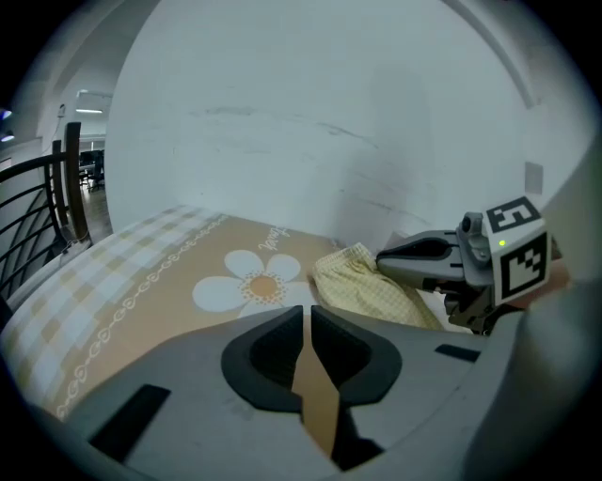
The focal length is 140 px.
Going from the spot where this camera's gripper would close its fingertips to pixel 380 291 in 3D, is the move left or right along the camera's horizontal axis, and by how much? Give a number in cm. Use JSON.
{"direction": "right", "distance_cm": 8.6}

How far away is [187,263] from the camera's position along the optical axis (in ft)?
0.607

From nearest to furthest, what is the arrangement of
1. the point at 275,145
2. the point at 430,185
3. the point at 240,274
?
the point at 240,274 → the point at 275,145 → the point at 430,185

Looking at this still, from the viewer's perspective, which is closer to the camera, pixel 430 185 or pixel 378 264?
pixel 378 264

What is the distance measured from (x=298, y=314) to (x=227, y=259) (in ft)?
0.586

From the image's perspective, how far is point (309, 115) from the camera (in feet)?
0.913

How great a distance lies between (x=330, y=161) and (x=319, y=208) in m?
0.126

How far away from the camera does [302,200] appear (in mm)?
370

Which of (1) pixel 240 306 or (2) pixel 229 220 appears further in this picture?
(2) pixel 229 220

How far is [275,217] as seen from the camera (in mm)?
388

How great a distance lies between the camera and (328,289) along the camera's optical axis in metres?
0.190

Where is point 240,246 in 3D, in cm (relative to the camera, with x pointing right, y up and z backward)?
(-12.4, -1.5, -26.4)

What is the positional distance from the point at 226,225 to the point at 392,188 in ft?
1.506

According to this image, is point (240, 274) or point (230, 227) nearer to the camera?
point (240, 274)

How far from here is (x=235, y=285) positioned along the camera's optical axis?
0.182 metres

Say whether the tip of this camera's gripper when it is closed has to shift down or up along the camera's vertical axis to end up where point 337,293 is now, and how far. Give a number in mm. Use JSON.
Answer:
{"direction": "down", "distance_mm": 21}

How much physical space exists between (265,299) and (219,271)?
0.084m

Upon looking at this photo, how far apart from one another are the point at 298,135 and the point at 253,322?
14.88 inches

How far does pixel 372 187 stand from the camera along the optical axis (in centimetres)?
35.4

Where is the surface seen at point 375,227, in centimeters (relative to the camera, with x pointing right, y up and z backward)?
(22.0, 3.4, -40.4)

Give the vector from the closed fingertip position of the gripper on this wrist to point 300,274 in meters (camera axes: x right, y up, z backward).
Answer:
(-0.013, -0.008, -0.129)

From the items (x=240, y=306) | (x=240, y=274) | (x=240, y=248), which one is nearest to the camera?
(x=240, y=306)

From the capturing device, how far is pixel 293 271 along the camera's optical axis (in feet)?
0.797

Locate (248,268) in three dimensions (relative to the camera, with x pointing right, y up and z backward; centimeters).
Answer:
(-8.9, -4.8, -22.0)

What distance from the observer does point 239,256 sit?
240mm

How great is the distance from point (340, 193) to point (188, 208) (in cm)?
44.7

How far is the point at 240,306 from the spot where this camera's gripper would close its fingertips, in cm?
10.1
